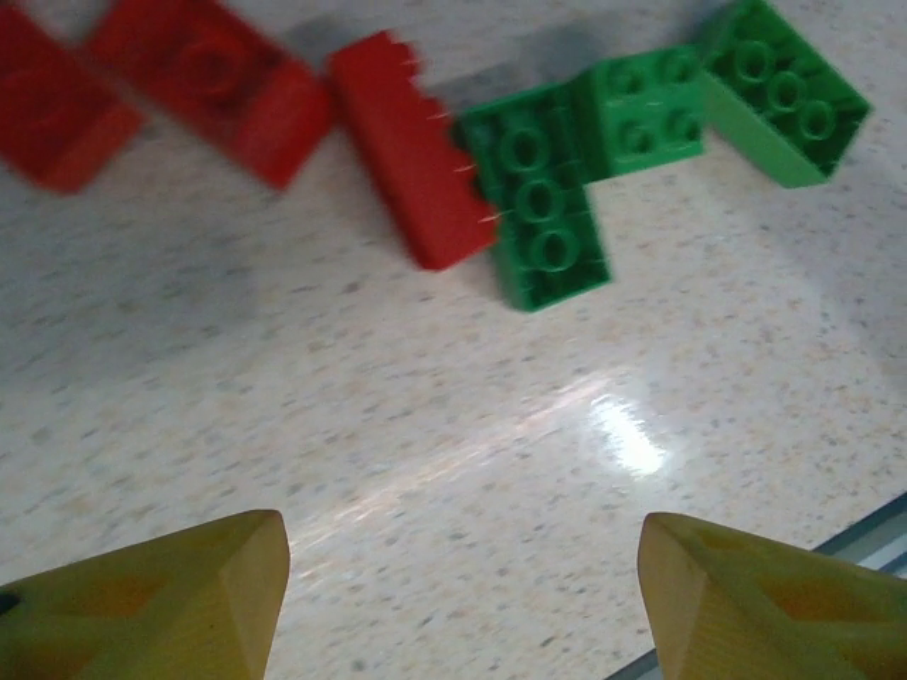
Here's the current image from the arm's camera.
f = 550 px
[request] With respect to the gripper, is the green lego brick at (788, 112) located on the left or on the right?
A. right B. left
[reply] A.
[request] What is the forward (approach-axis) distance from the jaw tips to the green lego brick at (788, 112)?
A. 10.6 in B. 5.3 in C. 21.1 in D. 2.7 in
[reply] B.
